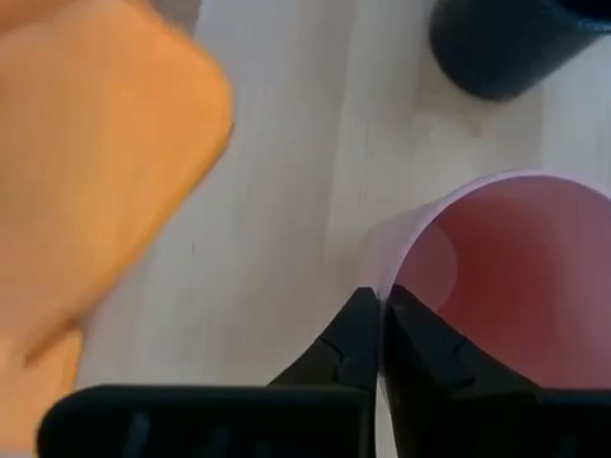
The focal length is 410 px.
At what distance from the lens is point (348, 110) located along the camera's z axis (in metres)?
0.255

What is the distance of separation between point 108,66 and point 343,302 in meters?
0.174

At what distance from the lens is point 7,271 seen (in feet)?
0.642

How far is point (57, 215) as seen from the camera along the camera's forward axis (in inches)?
8.40

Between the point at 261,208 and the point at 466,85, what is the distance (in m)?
0.157

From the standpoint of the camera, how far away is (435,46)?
26.7cm

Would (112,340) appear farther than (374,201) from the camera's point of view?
No

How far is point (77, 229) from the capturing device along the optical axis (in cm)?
21.3

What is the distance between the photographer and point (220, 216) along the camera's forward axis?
0.770ft

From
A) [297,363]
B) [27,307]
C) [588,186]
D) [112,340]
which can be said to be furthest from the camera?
[112,340]

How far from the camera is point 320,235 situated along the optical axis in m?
0.240

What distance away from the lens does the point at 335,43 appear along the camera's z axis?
26.0cm

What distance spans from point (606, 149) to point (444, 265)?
0.201 meters

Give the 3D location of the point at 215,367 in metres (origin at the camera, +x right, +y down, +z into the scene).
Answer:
(-0.047, 0.073, 0.222)

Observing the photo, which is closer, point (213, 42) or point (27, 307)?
point (27, 307)

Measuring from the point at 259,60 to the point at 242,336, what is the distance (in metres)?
0.162

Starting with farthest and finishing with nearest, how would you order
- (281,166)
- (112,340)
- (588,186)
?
(281,166), (112,340), (588,186)

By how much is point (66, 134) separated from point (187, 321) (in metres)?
0.114

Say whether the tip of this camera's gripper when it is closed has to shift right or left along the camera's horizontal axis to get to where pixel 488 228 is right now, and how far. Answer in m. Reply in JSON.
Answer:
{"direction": "right", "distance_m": 0.049}

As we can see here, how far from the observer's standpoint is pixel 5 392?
201 millimetres

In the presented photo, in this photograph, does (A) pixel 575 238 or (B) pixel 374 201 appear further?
(B) pixel 374 201

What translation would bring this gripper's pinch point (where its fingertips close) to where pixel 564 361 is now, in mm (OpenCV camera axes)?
(63, 22, 16)

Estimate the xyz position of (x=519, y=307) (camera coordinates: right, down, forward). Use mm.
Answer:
(79, 29, 145)

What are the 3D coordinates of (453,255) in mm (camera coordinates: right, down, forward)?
(63, 11, 171)

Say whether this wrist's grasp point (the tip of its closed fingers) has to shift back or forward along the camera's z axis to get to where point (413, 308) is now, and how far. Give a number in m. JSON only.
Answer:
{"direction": "back", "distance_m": 0.021}

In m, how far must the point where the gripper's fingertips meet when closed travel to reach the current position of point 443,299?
0.078

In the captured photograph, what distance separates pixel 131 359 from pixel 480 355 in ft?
0.651
